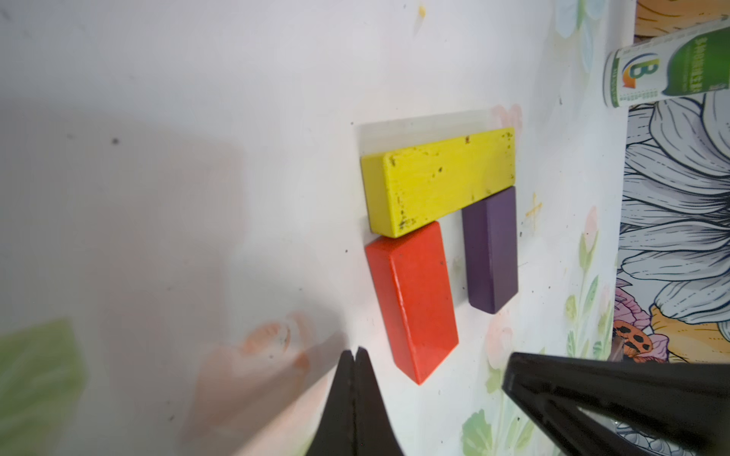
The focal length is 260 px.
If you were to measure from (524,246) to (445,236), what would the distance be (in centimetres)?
9.2

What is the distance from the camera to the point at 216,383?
7.8cm

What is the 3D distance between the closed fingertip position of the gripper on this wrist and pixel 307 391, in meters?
0.021

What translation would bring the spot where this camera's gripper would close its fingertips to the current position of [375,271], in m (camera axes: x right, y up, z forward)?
(0.007, 0.032, 0.007)

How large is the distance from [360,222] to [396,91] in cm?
5.2

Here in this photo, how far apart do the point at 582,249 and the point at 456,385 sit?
0.211 meters

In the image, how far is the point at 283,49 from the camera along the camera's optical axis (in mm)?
78

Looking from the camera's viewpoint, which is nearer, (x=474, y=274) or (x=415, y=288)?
(x=415, y=288)

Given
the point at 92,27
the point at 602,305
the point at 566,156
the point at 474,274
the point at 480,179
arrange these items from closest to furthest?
the point at 92,27 → the point at 480,179 → the point at 474,274 → the point at 566,156 → the point at 602,305

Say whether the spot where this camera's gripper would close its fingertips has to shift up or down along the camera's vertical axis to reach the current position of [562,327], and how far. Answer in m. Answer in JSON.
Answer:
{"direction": "down", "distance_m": 0.048}

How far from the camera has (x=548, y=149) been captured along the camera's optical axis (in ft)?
0.629

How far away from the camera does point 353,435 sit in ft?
0.202

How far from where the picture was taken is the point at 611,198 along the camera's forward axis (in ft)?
0.994

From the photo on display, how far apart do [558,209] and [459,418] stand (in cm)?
17.1

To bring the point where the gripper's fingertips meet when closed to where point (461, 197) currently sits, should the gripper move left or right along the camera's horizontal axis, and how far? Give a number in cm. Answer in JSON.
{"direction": "right", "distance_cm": 4.5}

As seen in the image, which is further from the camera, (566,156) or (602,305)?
(602,305)

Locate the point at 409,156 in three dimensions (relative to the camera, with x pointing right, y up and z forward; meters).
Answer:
(0.019, 0.021, 0.091)

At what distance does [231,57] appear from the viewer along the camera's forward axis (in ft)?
0.231

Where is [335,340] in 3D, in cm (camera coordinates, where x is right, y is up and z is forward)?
(-0.9, -4.4, 10.1)

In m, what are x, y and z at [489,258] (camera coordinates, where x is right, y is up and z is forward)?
(0.068, -0.018, 0.131)

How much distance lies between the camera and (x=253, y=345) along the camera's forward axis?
83 mm

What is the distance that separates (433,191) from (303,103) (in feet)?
0.184

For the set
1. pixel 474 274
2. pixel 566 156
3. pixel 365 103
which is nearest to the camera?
pixel 365 103

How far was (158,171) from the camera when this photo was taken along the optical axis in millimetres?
64

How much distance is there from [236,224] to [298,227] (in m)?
0.019

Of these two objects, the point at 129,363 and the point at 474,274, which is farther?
the point at 474,274

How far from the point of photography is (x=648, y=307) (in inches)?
15.92
